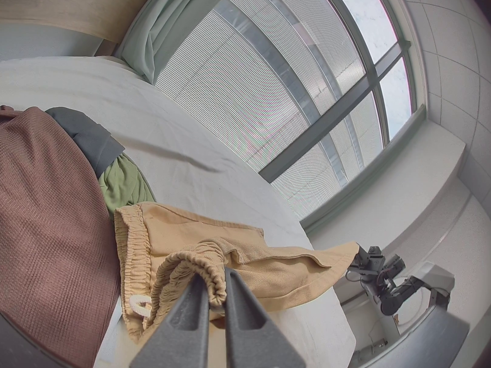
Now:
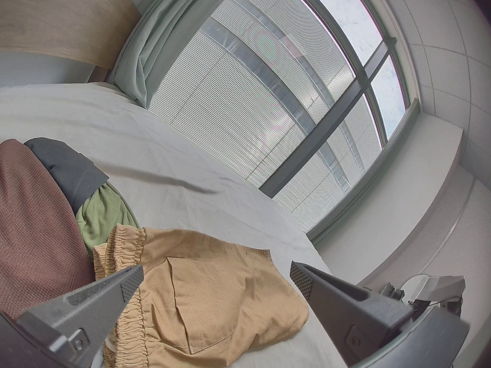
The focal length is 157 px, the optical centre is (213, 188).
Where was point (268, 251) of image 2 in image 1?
[262, 230]
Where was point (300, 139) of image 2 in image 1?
[303, 128]
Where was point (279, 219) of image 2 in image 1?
[275, 204]
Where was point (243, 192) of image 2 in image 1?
[244, 174]
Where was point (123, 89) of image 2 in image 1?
[131, 64]
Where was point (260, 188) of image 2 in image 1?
[259, 173]
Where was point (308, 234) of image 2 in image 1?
[301, 222]
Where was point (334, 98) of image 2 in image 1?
[342, 91]
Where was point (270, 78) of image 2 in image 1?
[280, 65]
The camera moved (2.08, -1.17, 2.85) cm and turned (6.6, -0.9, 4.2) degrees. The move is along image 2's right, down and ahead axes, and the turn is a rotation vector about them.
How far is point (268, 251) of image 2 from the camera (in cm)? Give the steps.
Match in image 1: (262, 230)
Lens distortion: too large to triangulate
Depth ≈ 47.5 cm
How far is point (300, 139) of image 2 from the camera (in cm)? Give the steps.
Match in image 1: (303, 128)
Lens distortion: too large to triangulate
Depth ≈ 132.2 cm
